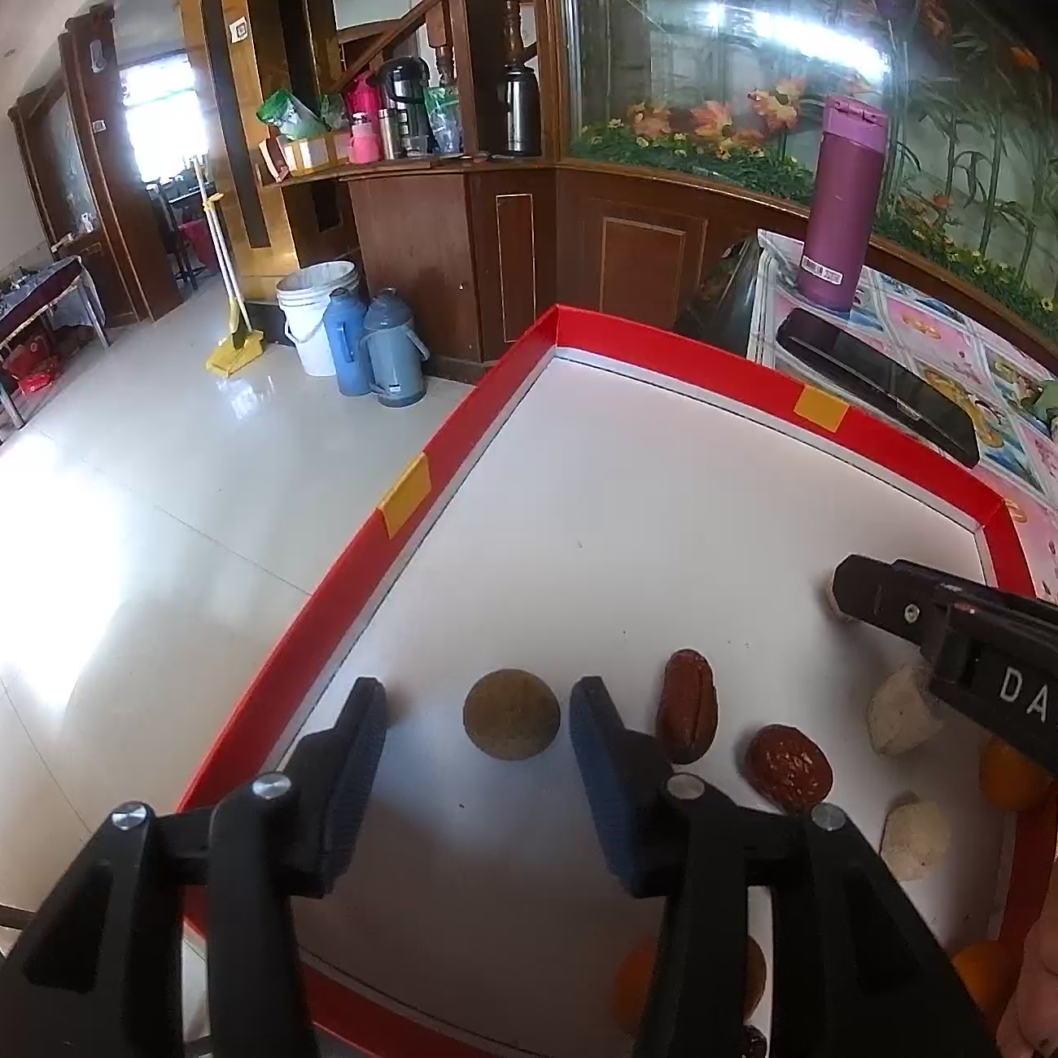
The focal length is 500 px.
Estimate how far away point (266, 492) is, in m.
1.344
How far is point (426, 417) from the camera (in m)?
1.491
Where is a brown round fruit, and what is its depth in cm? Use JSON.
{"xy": [510, 714], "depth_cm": 10.8}
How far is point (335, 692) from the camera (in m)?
0.132
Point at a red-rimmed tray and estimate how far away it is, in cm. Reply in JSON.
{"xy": [354, 570], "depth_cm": 13.1}
